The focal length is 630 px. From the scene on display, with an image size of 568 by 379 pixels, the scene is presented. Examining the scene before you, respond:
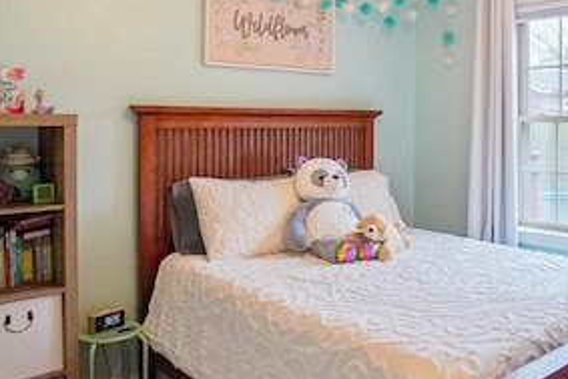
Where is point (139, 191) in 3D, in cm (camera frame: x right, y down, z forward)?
(-63, -1, 310)

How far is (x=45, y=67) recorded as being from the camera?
2.85m

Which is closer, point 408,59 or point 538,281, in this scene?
point 538,281

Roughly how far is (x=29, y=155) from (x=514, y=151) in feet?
7.76

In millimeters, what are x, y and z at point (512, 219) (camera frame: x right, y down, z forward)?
(1292, 179, 3432)

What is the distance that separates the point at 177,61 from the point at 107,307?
3.82 ft

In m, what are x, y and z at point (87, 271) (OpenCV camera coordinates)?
(-0.82, 0.34, 3.05)

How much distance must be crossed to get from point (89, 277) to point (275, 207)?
841mm

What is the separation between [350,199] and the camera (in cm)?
327

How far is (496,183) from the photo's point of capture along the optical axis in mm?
3443

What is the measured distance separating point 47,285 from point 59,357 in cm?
27

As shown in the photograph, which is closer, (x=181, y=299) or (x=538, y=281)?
(x=538, y=281)

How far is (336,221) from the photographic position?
2.97m

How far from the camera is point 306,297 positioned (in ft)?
7.61

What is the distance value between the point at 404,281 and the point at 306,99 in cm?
150

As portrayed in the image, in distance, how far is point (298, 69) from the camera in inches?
140

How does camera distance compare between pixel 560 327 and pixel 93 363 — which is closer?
pixel 560 327

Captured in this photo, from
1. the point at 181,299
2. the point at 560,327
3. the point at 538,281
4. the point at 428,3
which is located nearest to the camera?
the point at 560,327

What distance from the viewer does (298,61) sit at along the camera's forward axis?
140 inches

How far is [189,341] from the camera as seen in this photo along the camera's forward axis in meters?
2.74

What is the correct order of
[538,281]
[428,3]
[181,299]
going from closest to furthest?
[538,281] → [181,299] → [428,3]

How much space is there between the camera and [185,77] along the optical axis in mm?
3213

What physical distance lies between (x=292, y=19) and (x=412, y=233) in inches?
53.7
